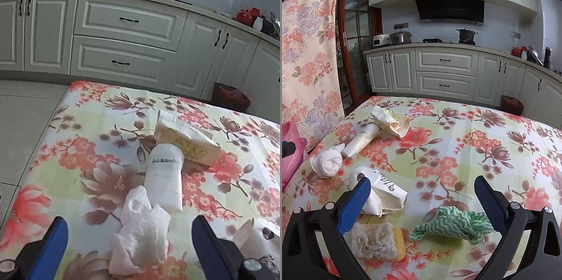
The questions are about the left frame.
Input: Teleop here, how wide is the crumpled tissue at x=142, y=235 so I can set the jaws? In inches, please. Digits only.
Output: 1.5
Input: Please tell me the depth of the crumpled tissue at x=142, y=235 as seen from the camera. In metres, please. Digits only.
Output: 0.172
